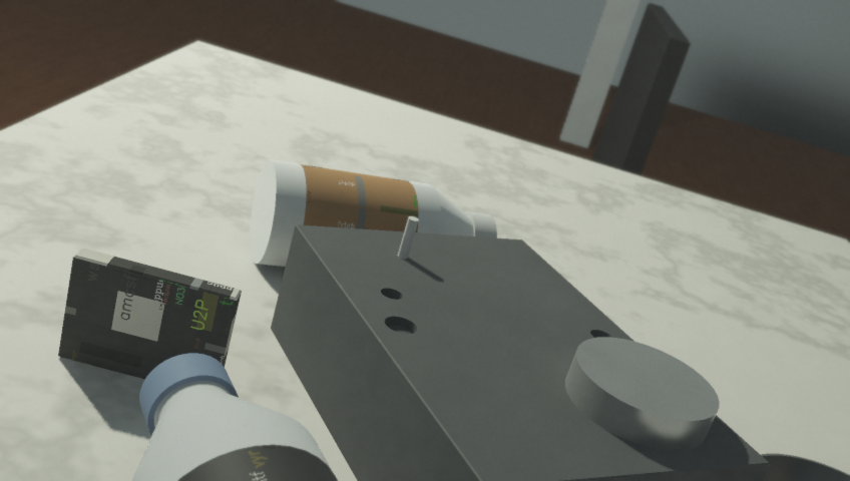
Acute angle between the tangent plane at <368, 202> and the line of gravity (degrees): 49
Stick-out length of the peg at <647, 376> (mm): 13
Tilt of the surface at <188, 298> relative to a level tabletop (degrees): 90
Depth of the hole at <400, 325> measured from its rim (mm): 4
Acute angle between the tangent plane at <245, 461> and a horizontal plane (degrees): 12
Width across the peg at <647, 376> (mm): 53
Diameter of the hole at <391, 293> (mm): 9
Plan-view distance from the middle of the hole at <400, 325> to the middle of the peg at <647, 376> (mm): 90
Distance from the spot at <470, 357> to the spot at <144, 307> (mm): 123
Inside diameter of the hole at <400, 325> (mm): 13
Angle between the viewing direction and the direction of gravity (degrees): 68
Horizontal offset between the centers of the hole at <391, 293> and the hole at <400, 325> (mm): 25
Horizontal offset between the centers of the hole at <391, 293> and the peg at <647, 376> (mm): 102
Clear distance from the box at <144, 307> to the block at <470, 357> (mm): 35
